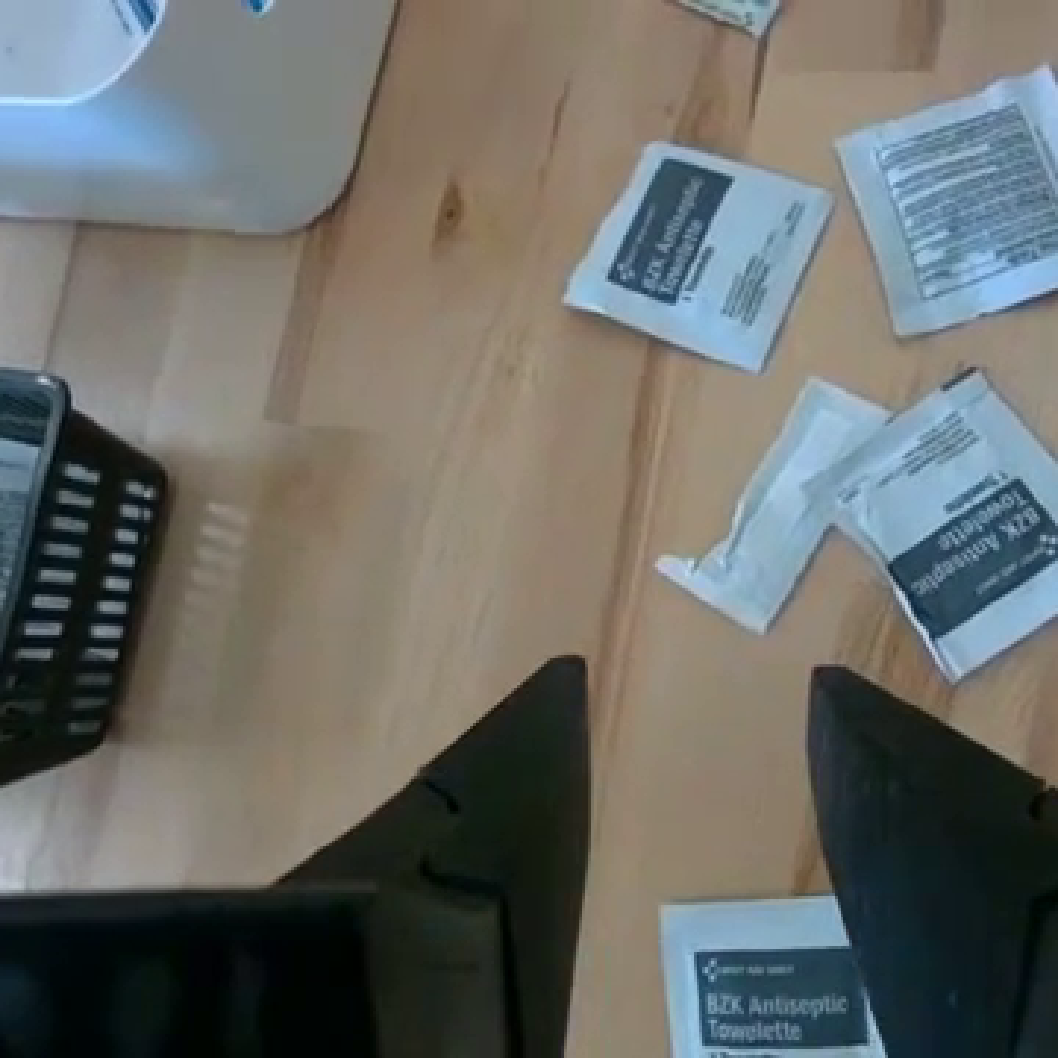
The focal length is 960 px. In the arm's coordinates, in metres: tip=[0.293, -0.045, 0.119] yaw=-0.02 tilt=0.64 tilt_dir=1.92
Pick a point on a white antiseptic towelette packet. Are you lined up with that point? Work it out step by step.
White antiseptic towelette packet: pixel (750, 568)
Spot straight below the gripper: (799, 739)
Error right in the image ~ -0.009 m
Error up in the image ~ 0.040 m
Image right, in the arm's axes = (cos(yaw), sin(yaw)) = (cos(-0.02), sin(-0.02)) = (1.000, -0.020)
Image up, in the arm's axes = (-sin(yaw), cos(yaw)) = (0.020, 1.000)
Move = error right * image right + error up * image up = -0.009 * (1.000, -0.020) + 0.040 * (0.020, 1.000) = (-0.008, 0.040) m
Goal = tip + move = (0.293, -0.045) + (-0.008, 0.040) = (0.285, -0.005) m
Length of the move = sqrt((-0.008)**2 + 0.040**2) = 0.041 m
Lined up (within 0.02 m)? 0.041 >= 0.02, so no
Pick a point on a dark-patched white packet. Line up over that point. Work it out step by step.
Dark-patched white packet: pixel (959, 504)
Spot straight below the gripper: (799, 739)
Error right in the image ~ 0.039 m
Error up in the image ~ 0.051 m
Image right, in the arm's axes = (cos(yaw), sin(yaw)) = (cos(-0.02), sin(-0.02)) = (1.000, -0.020)
Image up, in the arm's axes = (-sin(yaw), cos(yaw)) = (0.020, 1.000)
Move = error right * image right + error up * image up = 0.039 * (1.000, -0.020) + 0.051 * (0.020, 1.000) = (0.040, 0.050) m
Goal = tip + move = (0.293, -0.045) + (0.040, 0.050) = (0.333, 0.005) m
Length of the move = sqrt(0.040**2 + 0.050**2) = 0.064 m
Lined up before moving (within 0.02 m)? 0.064 >= 0.02, so no
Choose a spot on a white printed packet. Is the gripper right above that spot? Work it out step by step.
White printed packet: pixel (985, 210)
Spot straight below the gripper: (799, 739)
Error right in the image ~ 0.051 m
Error up in the image ~ 0.119 m
Image right, in the arm's axes = (cos(yaw), sin(yaw)) = (cos(-0.02), sin(-0.02)) = (1.000, -0.020)
Image up, in the arm's axes = (-sin(yaw), cos(yaw)) = (0.020, 1.000)
Move = error right * image right + error up * image up = 0.051 * (1.000, -0.020) + 0.119 * (0.020, 1.000) = (0.053, 0.118) m
Goal = tip + move = (0.293, -0.045) + (0.053, 0.118) = (0.346, 0.073) m
Length of the move = sqrt(0.053**2 + 0.118**2) = 0.129 m
Lined up (within 0.02 m)? 0.129 >= 0.02, so no
